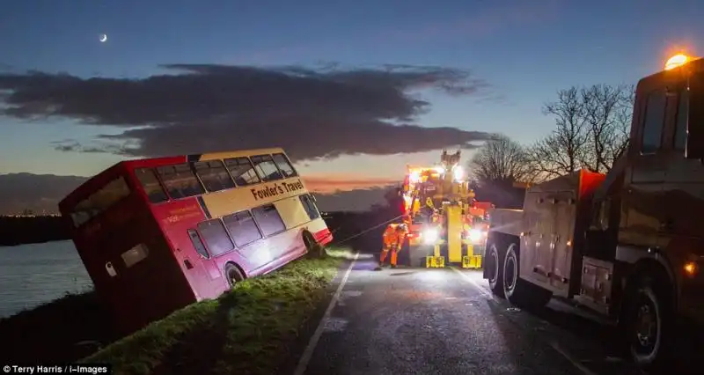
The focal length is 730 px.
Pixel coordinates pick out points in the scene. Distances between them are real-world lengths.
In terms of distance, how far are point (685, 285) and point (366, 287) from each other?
11.4 metres

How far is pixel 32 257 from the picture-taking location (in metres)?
52.8

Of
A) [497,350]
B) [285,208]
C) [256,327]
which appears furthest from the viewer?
[285,208]

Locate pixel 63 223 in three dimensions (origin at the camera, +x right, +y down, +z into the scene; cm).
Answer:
(-768, 95, 1955)

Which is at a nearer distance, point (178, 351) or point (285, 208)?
point (178, 351)

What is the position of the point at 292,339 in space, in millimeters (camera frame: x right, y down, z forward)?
(-872, 2229, 10766)

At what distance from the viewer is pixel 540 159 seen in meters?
59.2

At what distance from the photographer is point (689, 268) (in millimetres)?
7320

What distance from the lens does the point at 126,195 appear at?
18484mm

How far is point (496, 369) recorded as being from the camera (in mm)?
8391

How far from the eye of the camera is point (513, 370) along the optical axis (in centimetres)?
832

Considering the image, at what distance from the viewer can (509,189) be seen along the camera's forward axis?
71.9 metres

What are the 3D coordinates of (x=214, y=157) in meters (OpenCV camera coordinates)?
(-4.18, -0.92, 22.27)

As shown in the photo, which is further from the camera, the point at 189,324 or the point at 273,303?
the point at 273,303

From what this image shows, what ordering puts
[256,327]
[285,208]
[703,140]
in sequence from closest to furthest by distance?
1. [703,140]
2. [256,327]
3. [285,208]

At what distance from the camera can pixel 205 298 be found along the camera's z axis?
18.5 metres

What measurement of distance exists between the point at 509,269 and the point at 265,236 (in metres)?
10.6

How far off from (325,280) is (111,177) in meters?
6.34

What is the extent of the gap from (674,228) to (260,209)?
17.3 m

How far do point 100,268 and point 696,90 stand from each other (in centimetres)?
1575

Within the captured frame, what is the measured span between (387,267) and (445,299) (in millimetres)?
9372

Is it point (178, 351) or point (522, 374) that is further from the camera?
point (178, 351)

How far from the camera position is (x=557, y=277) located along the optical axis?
38.0 feet
